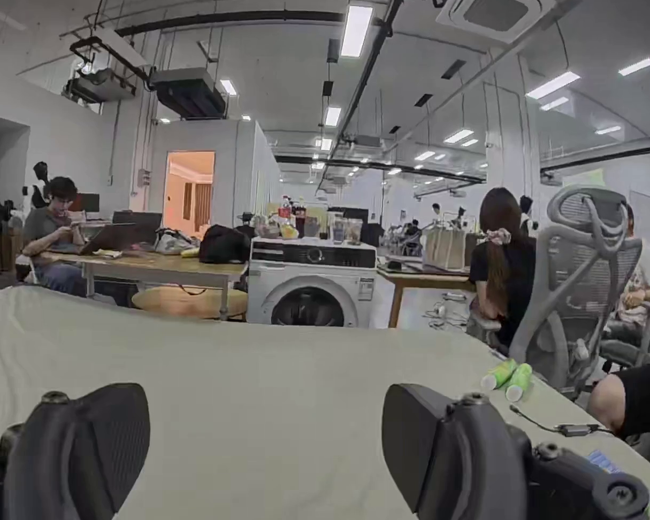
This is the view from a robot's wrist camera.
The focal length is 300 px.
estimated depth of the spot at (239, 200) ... 6.09 m
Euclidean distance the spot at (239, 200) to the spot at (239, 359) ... 5.75 m
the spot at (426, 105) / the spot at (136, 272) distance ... 9.26 m
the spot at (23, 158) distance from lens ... 2.90 m
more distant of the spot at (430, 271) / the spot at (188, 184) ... the spot at (188, 184)
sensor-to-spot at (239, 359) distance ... 0.76 m
